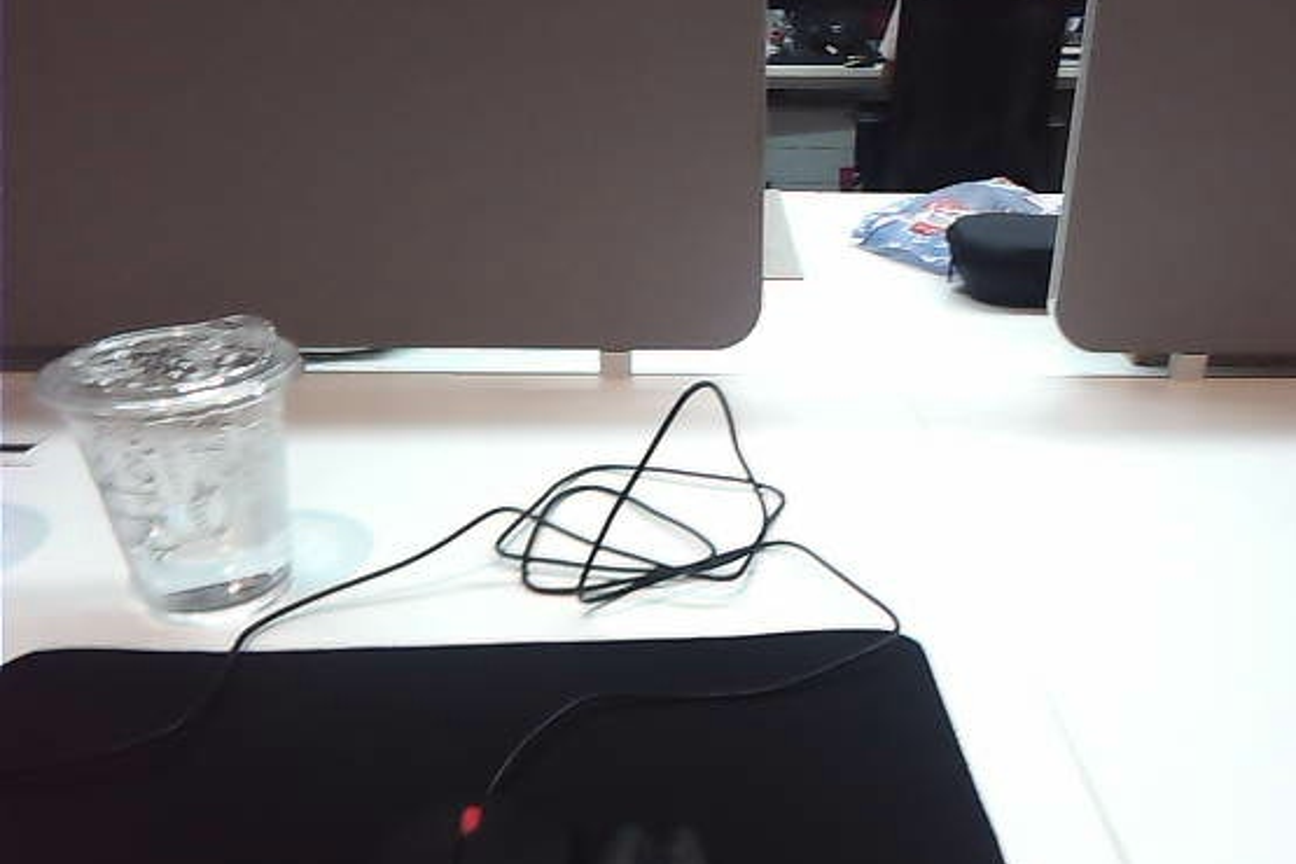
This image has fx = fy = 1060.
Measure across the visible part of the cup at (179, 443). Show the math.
Real size: about 12.2 cm
Endpoints: (161, 327), (205, 611)
Size in the image = sqrt((205 - 161)^2 + (611 - 327)^2) = 287 px
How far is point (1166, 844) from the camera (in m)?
0.345
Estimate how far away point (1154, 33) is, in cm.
64.7
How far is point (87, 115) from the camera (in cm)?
64.7
